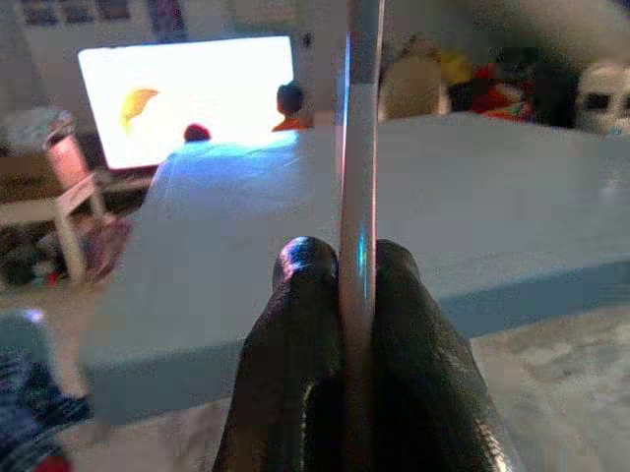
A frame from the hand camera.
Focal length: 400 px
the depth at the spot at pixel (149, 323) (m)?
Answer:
0.246
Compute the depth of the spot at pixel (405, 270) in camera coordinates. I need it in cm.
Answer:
7.7
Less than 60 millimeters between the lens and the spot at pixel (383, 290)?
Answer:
no
